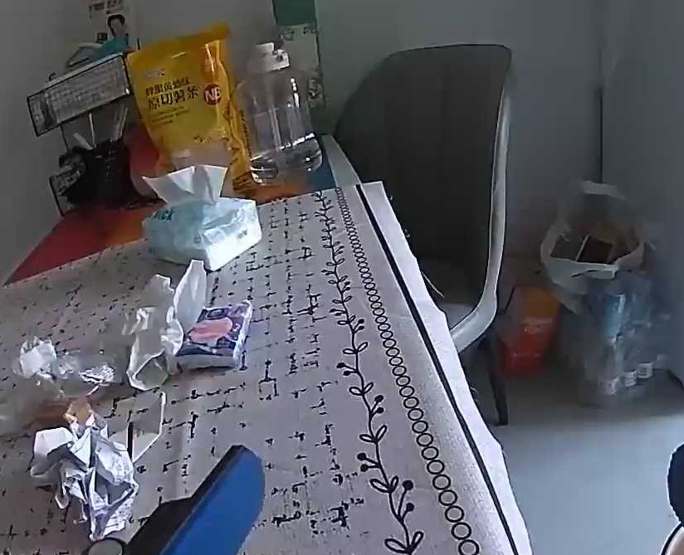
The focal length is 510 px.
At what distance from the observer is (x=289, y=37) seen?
103.4 cm

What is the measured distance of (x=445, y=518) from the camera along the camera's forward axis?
0.807ft

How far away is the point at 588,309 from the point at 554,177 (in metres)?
0.398

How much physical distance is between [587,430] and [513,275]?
0.461 m

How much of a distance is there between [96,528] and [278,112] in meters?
0.683

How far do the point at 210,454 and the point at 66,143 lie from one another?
3.621 feet

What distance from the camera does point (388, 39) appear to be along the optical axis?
112.2 centimetres

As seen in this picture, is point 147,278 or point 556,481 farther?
point 556,481

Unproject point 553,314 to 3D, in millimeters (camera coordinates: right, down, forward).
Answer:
(551, 95, 1254)

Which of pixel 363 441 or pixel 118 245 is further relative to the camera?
pixel 118 245

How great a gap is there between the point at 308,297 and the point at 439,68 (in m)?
0.746

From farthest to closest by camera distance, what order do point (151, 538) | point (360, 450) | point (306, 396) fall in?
point (306, 396)
point (360, 450)
point (151, 538)

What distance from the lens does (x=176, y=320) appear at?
1.349ft

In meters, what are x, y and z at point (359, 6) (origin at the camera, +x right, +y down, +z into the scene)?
(0.011, -0.633, 1.079)

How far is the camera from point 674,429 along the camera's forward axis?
3.366ft

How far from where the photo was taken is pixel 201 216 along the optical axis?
58.2 centimetres

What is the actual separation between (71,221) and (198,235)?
59.0cm

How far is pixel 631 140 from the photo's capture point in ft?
3.675

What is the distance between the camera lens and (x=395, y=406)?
33.3cm

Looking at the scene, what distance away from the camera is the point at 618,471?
0.982 metres

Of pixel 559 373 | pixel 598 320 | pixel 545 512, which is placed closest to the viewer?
pixel 545 512

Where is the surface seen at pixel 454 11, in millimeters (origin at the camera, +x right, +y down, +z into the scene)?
(239, -649, 1094)
